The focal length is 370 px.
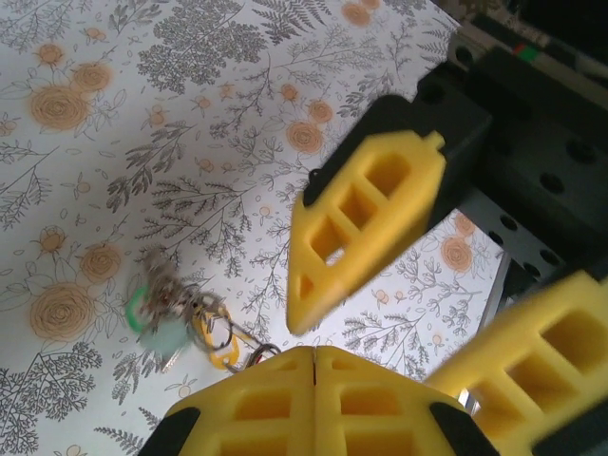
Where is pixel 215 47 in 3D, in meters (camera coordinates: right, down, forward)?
(-0.097, -0.190, 0.386)

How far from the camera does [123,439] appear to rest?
0.247 meters

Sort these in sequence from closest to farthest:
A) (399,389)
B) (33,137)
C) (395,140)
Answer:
(399,389), (395,140), (33,137)

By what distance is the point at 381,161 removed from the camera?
0.099 metres

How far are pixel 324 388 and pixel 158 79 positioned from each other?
36.1 cm

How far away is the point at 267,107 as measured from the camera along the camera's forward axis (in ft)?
1.248

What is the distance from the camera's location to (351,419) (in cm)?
6.0

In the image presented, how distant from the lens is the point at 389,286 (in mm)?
353

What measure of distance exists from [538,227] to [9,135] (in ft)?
1.190

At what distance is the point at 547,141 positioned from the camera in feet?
0.298

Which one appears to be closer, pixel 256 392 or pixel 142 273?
pixel 256 392

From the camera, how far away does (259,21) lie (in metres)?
0.419

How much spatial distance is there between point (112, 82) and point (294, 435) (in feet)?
1.210

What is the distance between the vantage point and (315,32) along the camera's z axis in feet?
1.449

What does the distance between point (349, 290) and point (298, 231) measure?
0.89 inches

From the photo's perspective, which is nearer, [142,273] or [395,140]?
[395,140]

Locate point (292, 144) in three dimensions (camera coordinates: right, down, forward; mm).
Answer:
(-15, -85, 374)
